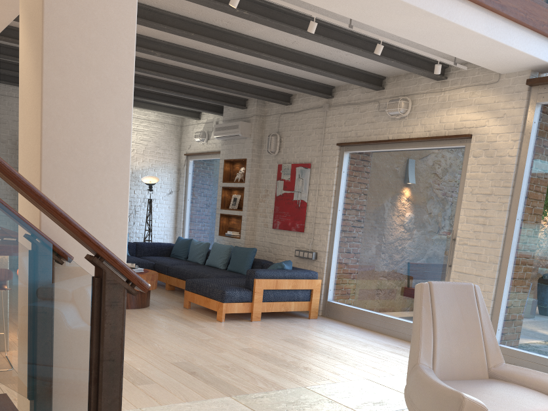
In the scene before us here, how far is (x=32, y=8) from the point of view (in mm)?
2914

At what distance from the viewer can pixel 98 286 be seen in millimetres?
1944

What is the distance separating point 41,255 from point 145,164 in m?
9.44

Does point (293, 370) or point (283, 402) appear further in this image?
point (293, 370)

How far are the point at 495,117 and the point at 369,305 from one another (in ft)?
8.53

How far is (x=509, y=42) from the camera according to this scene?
519 centimetres

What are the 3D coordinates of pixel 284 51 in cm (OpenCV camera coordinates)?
(10, -157, 647)

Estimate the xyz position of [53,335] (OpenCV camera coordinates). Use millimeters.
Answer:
(-748, 433, 1869)

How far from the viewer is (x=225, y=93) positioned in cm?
911

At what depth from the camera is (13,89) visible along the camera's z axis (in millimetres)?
9721

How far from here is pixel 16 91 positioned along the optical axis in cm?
975

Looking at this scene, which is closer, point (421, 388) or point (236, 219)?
point (421, 388)

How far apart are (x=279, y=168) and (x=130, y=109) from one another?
5.85m

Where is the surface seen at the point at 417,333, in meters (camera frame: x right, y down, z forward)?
(0.90, 0.78, 3.50)

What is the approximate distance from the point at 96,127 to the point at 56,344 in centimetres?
134

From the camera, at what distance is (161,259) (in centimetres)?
953

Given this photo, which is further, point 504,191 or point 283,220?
point 283,220

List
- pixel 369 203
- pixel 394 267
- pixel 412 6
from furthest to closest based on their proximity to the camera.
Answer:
pixel 369 203
pixel 394 267
pixel 412 6

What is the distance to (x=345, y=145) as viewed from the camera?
7.72 meters

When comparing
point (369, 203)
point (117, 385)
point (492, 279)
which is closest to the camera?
point (117, 385)

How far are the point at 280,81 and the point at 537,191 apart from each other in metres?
3.38

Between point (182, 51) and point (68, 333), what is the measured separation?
5305mm

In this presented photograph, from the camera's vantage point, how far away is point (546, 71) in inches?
230
